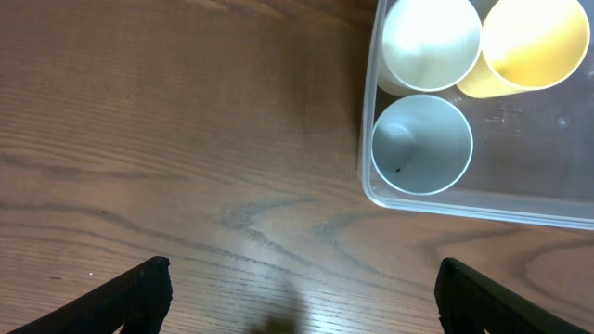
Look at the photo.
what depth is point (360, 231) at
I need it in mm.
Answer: 316
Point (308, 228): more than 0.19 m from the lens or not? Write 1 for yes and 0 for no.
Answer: 1
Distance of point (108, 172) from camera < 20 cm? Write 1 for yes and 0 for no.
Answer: 0
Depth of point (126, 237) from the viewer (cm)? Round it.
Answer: 32
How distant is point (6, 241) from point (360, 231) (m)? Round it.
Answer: 0.38
